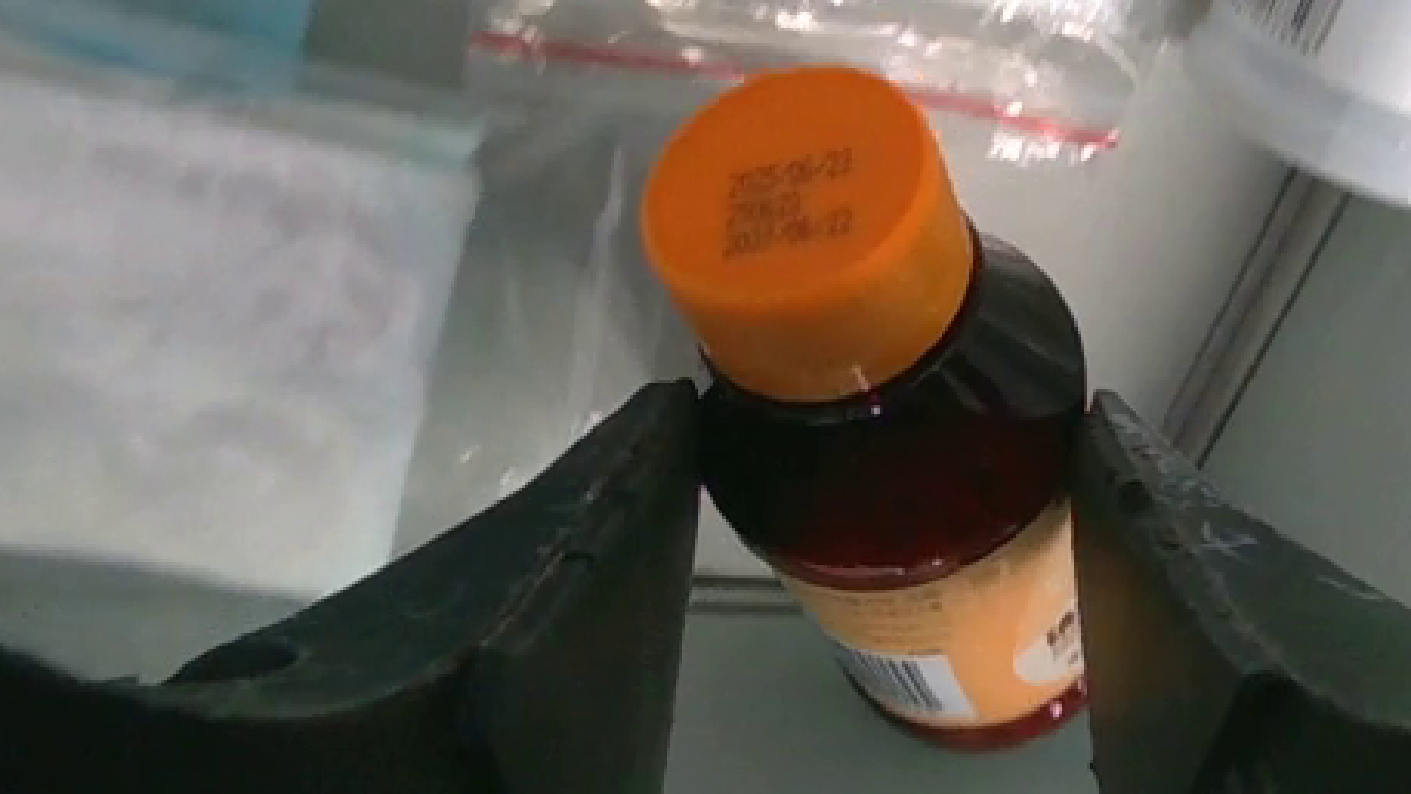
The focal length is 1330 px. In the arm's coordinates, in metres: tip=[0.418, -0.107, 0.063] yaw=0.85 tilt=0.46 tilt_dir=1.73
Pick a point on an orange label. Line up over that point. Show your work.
Orange label: at (961, 647)
Spot straight below the gripper: (879, 409)
Offset right in the image ≈ 0.004 m
Offset up in the image ≈ -0.023 m
Image right, in the arm's axes = (cos(yaw), sin(yaw)) = (cos(0.85), sin(0.85)) = (0.660, 0.751)
Image up, in the arm's axes = (-sin(yaw), cos(yaw)) = (-0.751, 0.660)
Move = offset right × image right + offset up × image up = 0.004 × (0.660, 0.751) + (-0.023) × (-0.751, 0.660) = (0.020, -0.012) m
Goal = tip + move = (0.418, -0.107) + (0.020, -0.012) = (0.438, -0.119) m
Distance to move = √(0.020² + (-0.012)²) = 0.023 m
Lined up already (within 0.02 m)? 0.023 ≥ 0.02, so no
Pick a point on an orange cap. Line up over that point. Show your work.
Orange cap: at (807, 220)
Spot straight below the gripper: (879, 409)
Offset right in the image ≈ -0.012 m
Offset up in the image ≈ 0.037 m
Image right, in the arm's axes = (cos(yaw), sin(yaw)) = (cos(0.85), sin(0.85)) = (0.660, 0.751)
Image up, in the arm's axes = (-sin(yaw), cos(yaw)) = (-0.751, 0.660)
Move = offset right × image right + offset up × image up = -0.012 × (0.660, 0.751) + 0.037 × (-0.751, 0.660) = (-0.036, 0.015) m
Goal = tip + move = (0.418, -0.107) + (-0.036, 0.015) = (0.382, -0.092) m
Distance to move = √((-0.036)² + 0.015²) = 0.039 m
Lined up already (within 0.02 m)? 0.039 ≥ 0.02, so no
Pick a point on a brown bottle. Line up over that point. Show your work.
Brown bottle: at (878, 319)
Spot straight below the gripper: (879, 409)
Offset right in the image ≈ -0.008 m
Offset up in the image ≈ 0.029 m
Image right, in the arm's axes = (cos(yaw), sin(yaw)) = (cos(0.85), sin(0.85)) = (0.660, 0.751)
Image up, in the arm's axes = (-sin(yaw), cos(yaw)) = (-0.751, 0.660)
Move = offset right × image right + offset up × image up = -0.008 × (0.660, 0.751) + 0.029 × (-0.751, 0.660) = (-0.027, 0.013) m
Goal = tip + move = (0.418, -0.107) + (-0.027, 0.013) = (0.391, -0.094) m
Distance to move = √((-0.027)² + 0.013²) = 0.030 m
Lined up already (within 0.02 m)? 0.030 ≥ 0.02, so no
